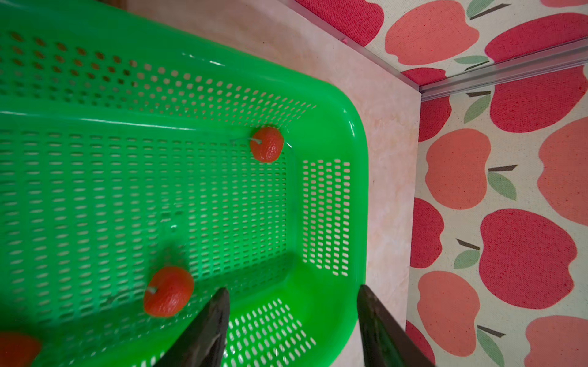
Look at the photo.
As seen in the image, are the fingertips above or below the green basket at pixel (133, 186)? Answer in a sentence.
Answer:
In the image, the fingertips are below the green basket at pixel (133, 186).
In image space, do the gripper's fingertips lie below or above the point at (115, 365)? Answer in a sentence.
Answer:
The gripper's fingertips appear above the point at (115, 365) in the 2D image.
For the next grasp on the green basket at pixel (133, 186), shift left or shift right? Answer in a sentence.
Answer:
Relative to the gripper, the green basket at pixel (133, 186) is on the left.
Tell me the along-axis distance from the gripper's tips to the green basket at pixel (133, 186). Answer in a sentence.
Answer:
The green basket at pixel (133, 186) lies ahead of the gripper tips, along the gripper axis, by 96mm.
